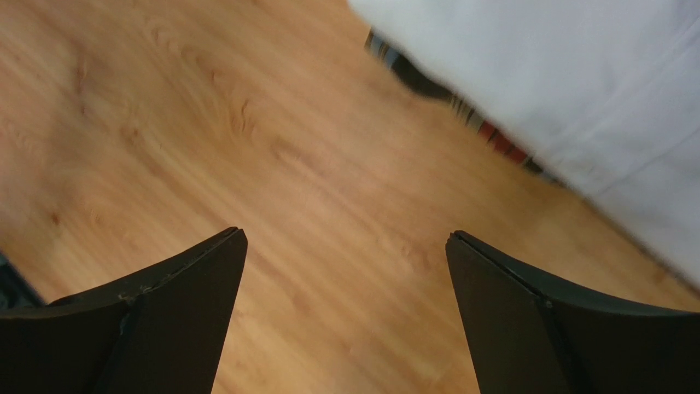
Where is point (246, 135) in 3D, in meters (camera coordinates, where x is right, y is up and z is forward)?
(-0.081, 0.050, 0.289)

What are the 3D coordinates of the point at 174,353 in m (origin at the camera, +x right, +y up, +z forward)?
(-0.045, -0.042, 0.092)

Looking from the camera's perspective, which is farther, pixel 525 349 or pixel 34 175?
pixel 34 175

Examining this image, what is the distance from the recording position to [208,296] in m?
0.11

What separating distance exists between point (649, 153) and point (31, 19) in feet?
1.77

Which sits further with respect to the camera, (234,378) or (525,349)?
(234,378)

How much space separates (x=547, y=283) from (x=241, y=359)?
1.037 ft

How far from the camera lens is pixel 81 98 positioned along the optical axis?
360 millimetres

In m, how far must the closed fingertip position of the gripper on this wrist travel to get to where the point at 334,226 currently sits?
0.12

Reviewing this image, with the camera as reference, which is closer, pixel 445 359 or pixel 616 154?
pixel 616 154

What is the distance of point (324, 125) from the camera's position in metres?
0.26

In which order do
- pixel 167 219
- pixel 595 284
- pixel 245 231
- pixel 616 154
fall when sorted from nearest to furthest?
pixel 616 154
pixel 595 284
pixel 245 231
pixel 167 219

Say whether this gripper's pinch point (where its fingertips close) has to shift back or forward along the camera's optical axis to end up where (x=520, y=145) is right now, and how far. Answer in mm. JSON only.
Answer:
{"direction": "forward", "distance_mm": 33}

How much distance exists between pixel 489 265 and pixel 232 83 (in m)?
0.25

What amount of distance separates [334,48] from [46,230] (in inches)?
16.43

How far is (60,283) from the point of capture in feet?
1.40

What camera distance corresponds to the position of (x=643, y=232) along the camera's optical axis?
0.595ft

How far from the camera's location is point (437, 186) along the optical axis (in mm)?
237

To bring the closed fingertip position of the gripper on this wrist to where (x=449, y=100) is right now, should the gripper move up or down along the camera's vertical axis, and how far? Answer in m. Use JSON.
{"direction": "up", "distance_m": 0.073}

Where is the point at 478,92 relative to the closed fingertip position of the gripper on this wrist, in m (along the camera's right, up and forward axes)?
(0.070, 0.071, 0.033)

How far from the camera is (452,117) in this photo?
0.743 feet

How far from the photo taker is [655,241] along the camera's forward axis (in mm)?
180

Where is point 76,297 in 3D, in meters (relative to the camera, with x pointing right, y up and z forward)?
(-0.060, -0.023, 0.078)

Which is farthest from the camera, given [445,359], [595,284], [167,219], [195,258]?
[167,219]

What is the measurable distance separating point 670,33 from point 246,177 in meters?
0.27

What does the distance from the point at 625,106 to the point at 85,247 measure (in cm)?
49.4

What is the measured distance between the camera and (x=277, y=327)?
0.31 meters
